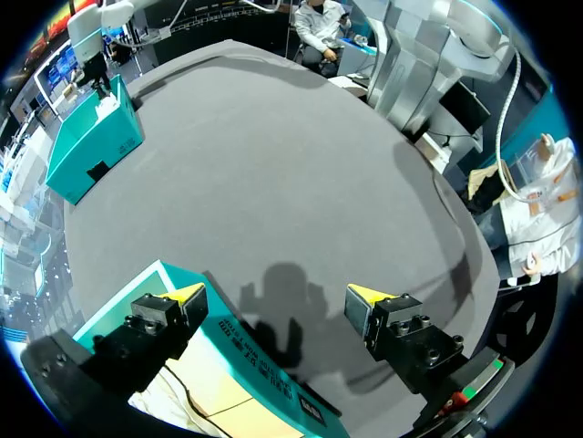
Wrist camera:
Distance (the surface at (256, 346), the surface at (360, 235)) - 0.254 m
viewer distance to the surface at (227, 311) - 0.253 m
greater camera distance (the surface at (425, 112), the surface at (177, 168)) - the surface at (425, 112)
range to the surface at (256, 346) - 0.235 m
